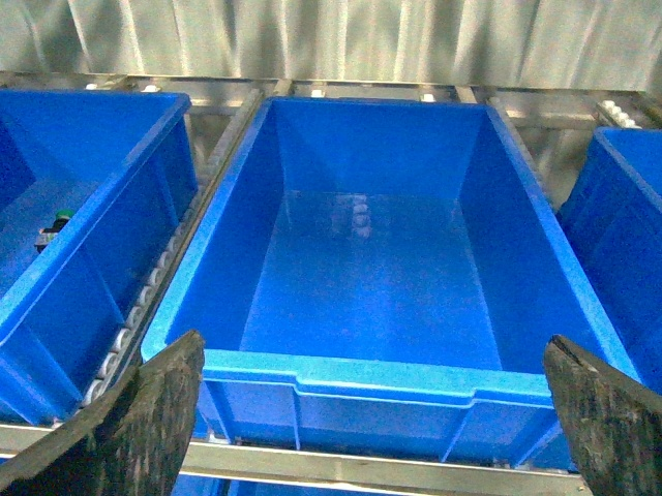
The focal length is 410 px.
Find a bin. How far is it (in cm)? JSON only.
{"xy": [378, 279], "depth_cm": 59.1}
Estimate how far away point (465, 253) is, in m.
0.634
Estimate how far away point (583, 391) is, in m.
0.085
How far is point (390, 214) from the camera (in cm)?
71.1
